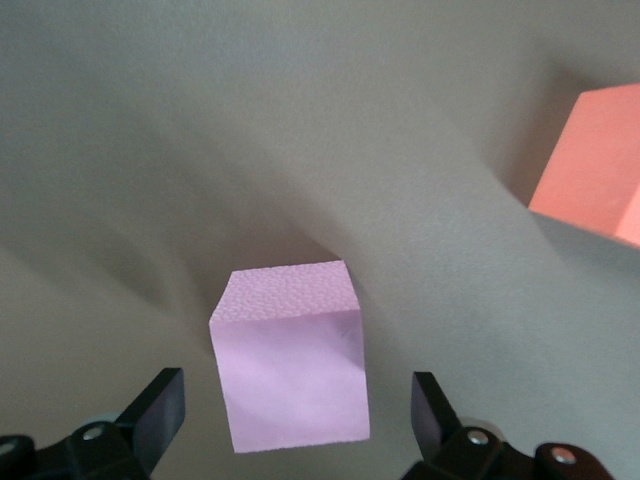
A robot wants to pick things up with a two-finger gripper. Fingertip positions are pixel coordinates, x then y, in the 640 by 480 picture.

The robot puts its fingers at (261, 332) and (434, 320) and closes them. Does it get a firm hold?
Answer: No

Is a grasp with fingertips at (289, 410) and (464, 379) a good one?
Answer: No

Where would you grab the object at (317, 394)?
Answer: [[210, 355], [378, 336]]

